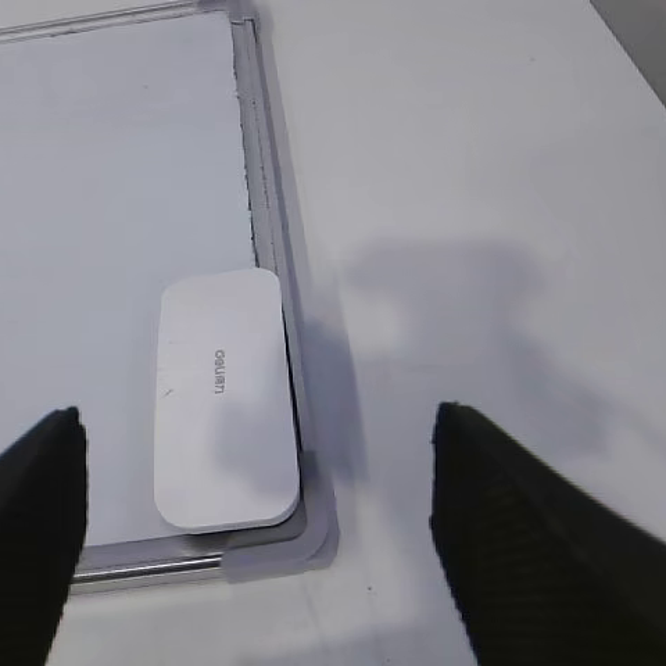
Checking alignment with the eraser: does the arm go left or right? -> left
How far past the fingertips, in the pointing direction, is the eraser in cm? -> 15.9
